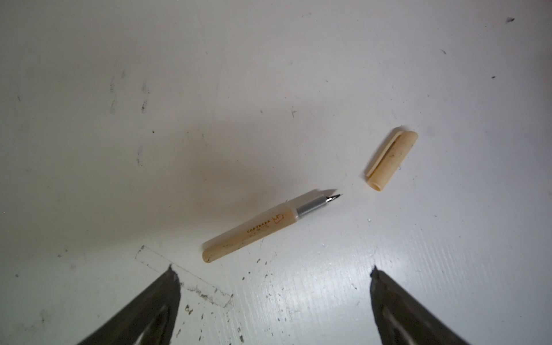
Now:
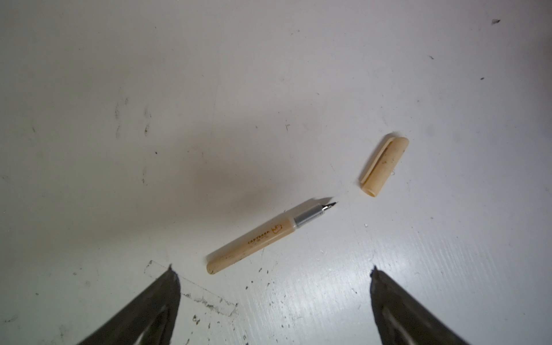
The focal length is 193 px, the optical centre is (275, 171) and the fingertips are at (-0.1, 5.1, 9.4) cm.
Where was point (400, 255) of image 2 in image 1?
[402, 252]
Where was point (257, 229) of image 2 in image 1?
[258, 218]
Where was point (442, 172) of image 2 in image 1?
[448, 170]
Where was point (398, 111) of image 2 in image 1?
[407, 106]
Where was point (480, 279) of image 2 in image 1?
[480, 280]
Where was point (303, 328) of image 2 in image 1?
[300, 322]
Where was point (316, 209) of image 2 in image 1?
[320, 200]
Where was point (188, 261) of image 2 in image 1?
[183, 248]
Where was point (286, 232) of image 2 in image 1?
[287, 222]
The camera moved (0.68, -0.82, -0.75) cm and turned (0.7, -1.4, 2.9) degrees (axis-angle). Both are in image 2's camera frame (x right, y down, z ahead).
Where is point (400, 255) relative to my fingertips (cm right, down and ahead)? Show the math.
Match in image 1: (402, 252)
Lens distortion: small
With the camera's turn undone = (402, 252) rotated by (-0.7, 1.4, -2.9) degrees = (414, 249)
Shift in x = 414 - 400 = 14 px
Pixels from centre = 414 - 275 = 139 px
Depth = (focal length × move right - pixels from centre × move ahead) / shift = (193 × 0.68 - 139 × (-0.75)) / 14 = (131.24 - (-104.25)) / 14 = 235.49 / 14 = 16.8 cm
Right of the camera ≈ 10.9 cm
Down from the camera ≈ 6.8 cm
Offset = (right, down, depth) - fingertips = (10.9, 6.8, 16.8) - (-0.1, 5.1, 9.4) = (11.0, 1.7, 7.4) cm
Would the fingertips close on that exact spot? no
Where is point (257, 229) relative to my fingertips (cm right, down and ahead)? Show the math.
Match in image 1: (258, 218)
Lens distortion: small
With the camera's turn undone = (258, 218) rotated by (-0.7, 1.4, -2.9) degrees = (265, 221)
Shift in x = 265 - 257 = 8 px, too small to triangulate
Estimated depth ≈ 17.3 cm
Right of the camera ≈ -1.6 cm
Down from the camera ≈ 4.9 cm
Offset = (right, down, depth) - fingertips = (-1.6, 4.9, 17.3) - (-0.1, 5.1, 9.4) = (-1.5, -0.2, 7.9) cm
Would the fingertips close on that exact spot? no
